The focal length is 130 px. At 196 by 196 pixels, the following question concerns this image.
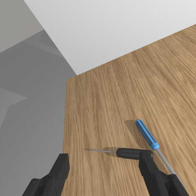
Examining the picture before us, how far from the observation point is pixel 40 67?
8.939 feet

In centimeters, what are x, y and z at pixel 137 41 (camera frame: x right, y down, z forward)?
(18.4, -26.0, 62.8)

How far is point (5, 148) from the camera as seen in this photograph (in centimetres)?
167.3

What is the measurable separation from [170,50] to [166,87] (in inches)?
5.84

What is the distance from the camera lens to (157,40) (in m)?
0.633

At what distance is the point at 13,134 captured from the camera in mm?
1791

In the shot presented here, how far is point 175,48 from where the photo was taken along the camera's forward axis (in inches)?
16.02

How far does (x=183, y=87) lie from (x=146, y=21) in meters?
0.388

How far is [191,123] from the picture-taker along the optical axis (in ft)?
0.847

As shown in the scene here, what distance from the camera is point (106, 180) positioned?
25.9cm

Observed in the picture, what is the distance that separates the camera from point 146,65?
414 millimetres

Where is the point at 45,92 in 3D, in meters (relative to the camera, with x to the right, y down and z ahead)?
(-0.777, -0.073, 2.084)

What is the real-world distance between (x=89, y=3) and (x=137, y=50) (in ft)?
0.804

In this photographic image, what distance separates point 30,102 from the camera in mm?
2096

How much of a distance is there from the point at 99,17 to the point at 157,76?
0.346 m

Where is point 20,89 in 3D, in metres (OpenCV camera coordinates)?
(-1.369, -0.146, 2.491)
